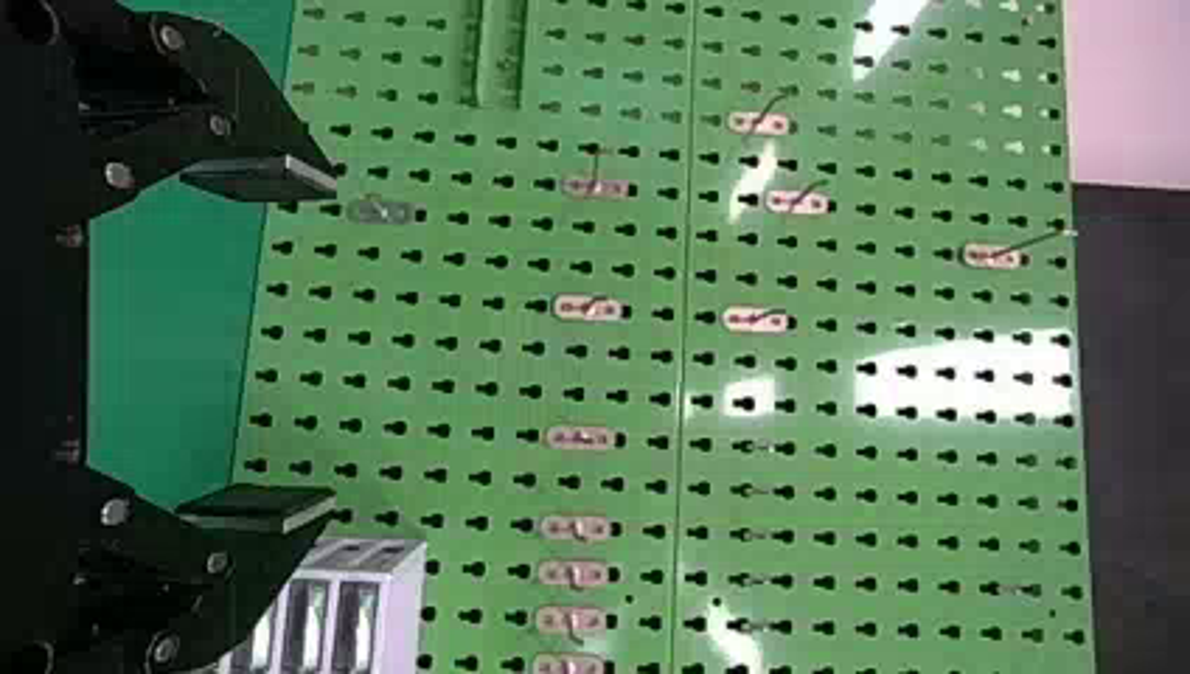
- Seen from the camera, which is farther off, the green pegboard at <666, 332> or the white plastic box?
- the green pegboard
